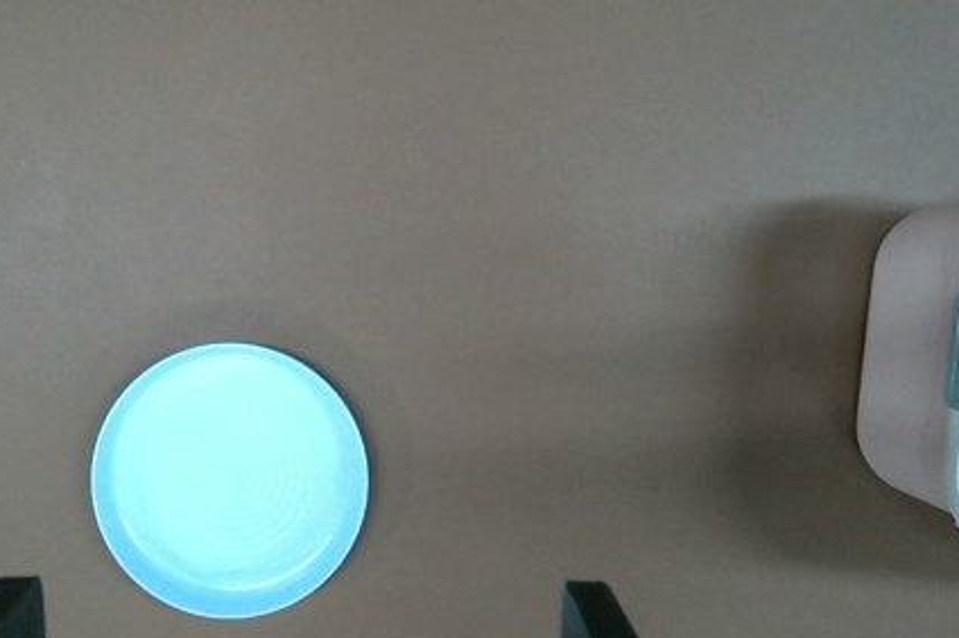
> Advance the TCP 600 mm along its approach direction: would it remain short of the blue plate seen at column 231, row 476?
No.
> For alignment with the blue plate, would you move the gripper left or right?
Left.
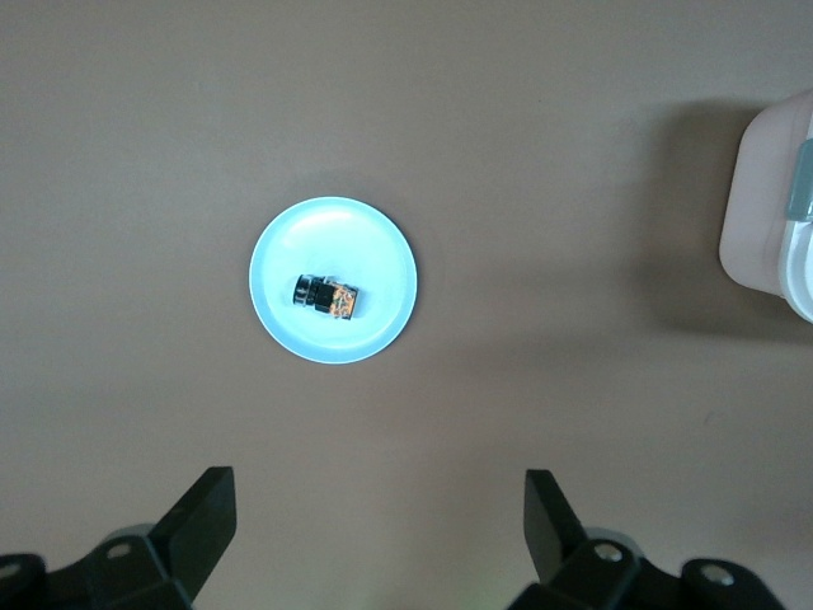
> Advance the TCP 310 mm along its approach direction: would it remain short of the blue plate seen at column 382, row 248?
Yes.
